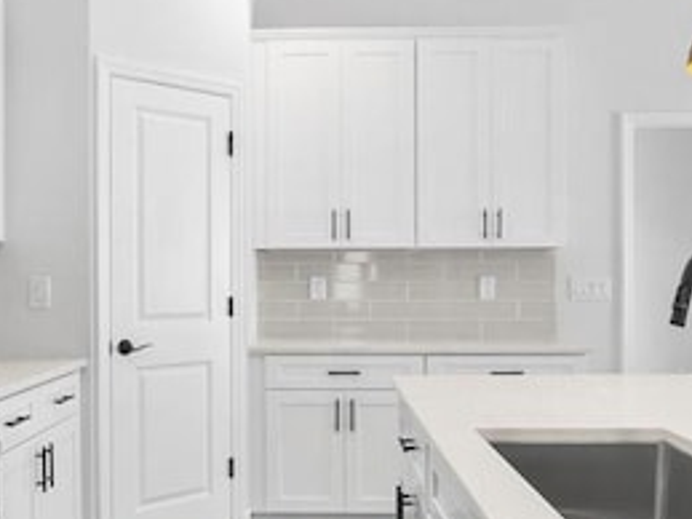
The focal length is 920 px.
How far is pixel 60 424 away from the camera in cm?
321

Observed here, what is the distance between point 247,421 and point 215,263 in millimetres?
761

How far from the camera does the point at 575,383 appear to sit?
2.58 metres

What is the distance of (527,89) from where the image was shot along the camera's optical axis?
15.4ft

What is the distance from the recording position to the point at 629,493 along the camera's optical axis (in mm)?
1893

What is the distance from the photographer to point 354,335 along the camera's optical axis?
16.1 ft

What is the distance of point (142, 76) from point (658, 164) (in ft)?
12.6

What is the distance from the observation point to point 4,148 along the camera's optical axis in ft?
11.7

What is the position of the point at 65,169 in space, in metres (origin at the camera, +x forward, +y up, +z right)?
(3.59, 0.35, -1.12)

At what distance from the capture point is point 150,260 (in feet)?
12.4

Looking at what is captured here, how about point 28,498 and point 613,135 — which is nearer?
point 28,498

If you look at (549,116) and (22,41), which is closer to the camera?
(22,41)

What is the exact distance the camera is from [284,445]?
14.1ft

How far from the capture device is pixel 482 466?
1496 mm

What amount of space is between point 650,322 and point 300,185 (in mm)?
2902

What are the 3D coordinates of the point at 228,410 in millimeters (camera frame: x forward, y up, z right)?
(4072, -677, -531)

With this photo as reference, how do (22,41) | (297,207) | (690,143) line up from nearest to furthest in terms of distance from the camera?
(22,41) < (297,207) < (690,143)

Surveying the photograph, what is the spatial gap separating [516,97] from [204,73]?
162 centimetres

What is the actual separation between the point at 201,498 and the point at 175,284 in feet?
3.08

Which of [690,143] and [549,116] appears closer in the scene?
[549,116]

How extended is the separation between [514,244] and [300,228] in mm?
1080

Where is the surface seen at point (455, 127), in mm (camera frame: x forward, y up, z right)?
(4671, 662, 542)

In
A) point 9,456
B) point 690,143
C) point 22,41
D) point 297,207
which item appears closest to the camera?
point 9,456
